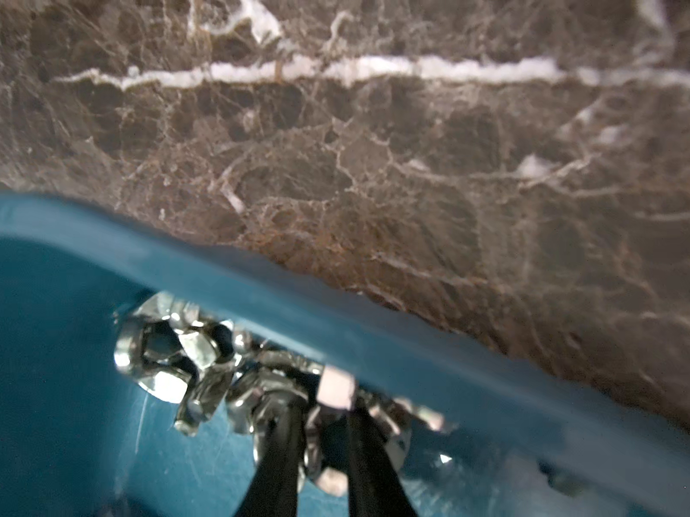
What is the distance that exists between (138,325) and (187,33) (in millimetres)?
95

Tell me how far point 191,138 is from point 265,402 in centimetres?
9.0

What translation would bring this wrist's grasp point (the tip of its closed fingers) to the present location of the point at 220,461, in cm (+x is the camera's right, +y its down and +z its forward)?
(-4.0, 2.2, 1.2)

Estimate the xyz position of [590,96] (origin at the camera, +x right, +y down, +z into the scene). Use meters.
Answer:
(0.067, -0.042, 0.087)

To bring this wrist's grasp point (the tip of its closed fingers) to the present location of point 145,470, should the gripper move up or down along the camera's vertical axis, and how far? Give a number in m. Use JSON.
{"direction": "down", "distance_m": 0.030}

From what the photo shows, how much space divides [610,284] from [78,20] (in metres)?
0.20

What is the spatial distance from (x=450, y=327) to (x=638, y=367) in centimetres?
5.1

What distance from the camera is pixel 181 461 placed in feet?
0.36

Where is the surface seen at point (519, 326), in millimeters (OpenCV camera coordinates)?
(52, 19, 94)

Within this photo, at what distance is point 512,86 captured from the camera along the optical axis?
88mm

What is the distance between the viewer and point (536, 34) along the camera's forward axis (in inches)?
3.41

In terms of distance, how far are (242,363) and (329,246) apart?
4.7 centimetres

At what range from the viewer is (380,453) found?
75 mm

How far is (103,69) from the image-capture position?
4.00 inches

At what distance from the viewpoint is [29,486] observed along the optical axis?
0.08 meters

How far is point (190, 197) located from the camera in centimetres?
10.2

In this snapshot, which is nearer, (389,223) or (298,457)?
(298,457)

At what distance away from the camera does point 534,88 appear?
0.288 ft

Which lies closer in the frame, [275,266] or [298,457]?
[298,457]

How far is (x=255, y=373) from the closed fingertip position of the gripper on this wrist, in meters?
0.03

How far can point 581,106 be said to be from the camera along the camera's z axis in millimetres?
87

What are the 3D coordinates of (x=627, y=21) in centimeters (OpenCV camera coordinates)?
(7.4, -5.9, 8.4)

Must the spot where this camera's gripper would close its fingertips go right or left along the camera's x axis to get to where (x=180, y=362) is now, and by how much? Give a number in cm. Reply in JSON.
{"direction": "left", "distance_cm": 4.9}

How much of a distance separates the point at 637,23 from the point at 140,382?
0.17 meters
